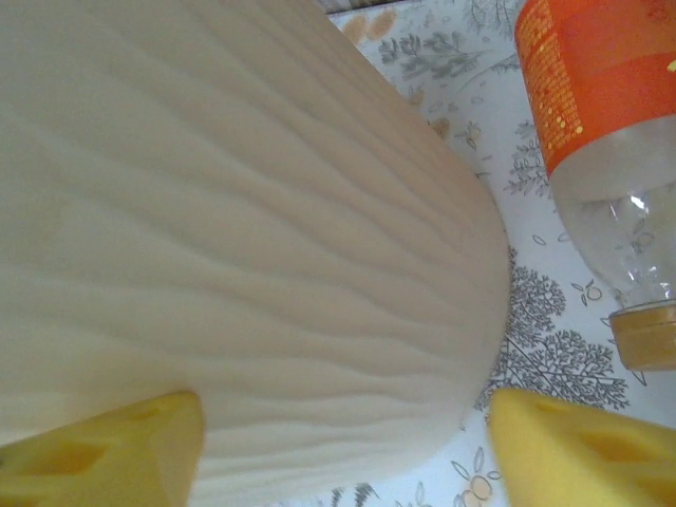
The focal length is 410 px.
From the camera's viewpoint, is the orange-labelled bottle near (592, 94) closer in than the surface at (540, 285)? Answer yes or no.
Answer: yes
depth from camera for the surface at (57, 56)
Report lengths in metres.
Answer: Depth: 0.068m.
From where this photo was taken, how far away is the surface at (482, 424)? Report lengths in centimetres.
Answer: 19.0cm.
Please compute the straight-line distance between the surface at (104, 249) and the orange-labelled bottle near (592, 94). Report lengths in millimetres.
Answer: Looks like 149mm.
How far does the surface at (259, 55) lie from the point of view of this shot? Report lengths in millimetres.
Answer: It's about 91mm away.
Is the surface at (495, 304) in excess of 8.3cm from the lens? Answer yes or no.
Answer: yes
